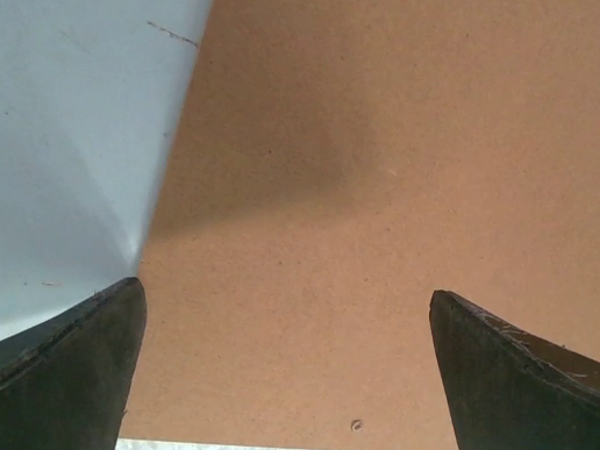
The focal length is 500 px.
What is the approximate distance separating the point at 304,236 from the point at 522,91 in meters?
0.097

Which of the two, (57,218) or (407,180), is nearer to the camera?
(57,218)

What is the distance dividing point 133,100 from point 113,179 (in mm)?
23

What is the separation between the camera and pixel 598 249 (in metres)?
0.225

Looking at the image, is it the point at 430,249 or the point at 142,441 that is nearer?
the point at 142,441

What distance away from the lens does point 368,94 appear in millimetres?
162

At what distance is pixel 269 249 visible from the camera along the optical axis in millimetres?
163

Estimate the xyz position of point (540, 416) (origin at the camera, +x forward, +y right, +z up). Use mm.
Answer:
(82, 40, -32)

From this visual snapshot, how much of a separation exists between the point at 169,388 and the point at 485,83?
151 mm

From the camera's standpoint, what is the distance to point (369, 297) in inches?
7.24

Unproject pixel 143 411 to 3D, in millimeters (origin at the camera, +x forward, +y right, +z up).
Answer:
(162, -52, -62)

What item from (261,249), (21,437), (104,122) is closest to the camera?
(21,437)

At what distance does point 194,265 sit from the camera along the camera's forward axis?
0.155m

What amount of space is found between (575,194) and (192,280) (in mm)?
160

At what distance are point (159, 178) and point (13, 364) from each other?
0.073 m

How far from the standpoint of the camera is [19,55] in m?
0.124

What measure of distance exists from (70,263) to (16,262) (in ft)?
0.045

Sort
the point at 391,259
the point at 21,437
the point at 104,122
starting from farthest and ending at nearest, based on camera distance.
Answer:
1. the point at 391,259
2. the point at 104,122
3. the point at 21,437

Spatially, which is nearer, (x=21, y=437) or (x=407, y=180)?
(x=21, y=437)

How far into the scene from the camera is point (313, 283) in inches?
6.83

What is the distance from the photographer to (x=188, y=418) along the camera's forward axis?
16.9 centimetres

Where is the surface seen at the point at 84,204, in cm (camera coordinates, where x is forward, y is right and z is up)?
(13.9, -6.1, 0.6)

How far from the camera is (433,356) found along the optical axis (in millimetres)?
204
